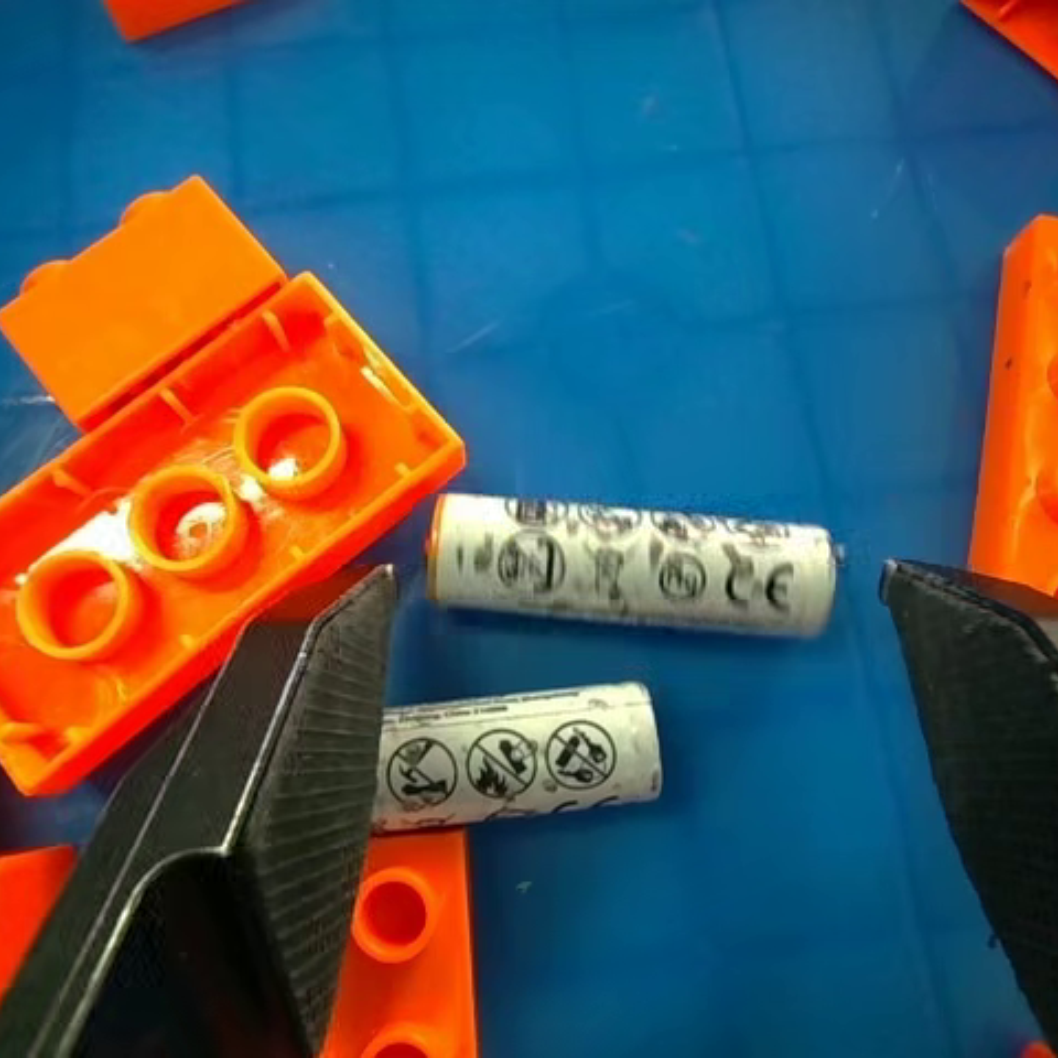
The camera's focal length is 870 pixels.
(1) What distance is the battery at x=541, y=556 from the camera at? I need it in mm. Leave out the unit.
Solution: 108
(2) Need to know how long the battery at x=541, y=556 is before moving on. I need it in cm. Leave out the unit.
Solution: 5.1
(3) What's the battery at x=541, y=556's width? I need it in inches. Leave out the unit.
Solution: 0.6
